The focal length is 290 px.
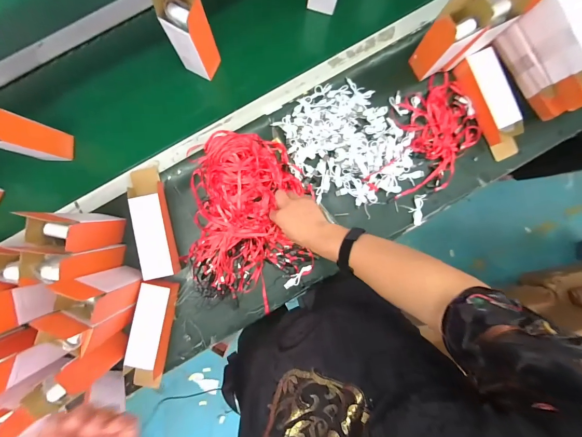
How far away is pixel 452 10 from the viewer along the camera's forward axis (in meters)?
0.504

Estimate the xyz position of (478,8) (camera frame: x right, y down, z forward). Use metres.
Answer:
(0.324, -0.362, 0.506)

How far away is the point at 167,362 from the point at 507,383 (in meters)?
0.663

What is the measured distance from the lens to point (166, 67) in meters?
0.683

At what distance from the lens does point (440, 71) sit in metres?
0.709

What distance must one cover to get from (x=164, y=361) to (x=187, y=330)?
7.7cm

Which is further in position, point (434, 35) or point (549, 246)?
point (549, 246)

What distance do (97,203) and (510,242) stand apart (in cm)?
189.6

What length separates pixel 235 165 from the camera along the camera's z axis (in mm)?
630

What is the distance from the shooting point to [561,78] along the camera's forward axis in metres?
0.606

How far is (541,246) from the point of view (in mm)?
1550

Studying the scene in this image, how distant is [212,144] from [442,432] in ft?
2.064

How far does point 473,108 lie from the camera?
0.695 metres

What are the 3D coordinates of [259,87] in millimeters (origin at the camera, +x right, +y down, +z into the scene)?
(-88, -364, 818)

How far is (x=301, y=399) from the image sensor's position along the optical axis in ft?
1.028

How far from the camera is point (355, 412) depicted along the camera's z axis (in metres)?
0.278

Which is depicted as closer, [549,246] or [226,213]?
[226,213]

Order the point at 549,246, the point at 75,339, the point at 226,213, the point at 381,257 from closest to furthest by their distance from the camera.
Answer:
the point at 381,257
the point at 75,339
the point at 226,213
the point at 549,246

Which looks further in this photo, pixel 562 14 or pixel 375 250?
pixel 562 14

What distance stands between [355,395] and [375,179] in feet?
1.595

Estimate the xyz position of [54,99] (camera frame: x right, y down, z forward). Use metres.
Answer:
(-0.523, -0.263, 0.647)

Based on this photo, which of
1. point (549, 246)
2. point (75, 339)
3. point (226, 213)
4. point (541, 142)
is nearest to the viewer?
point (75, 339)

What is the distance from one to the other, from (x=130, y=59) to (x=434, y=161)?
74.7 centimetres
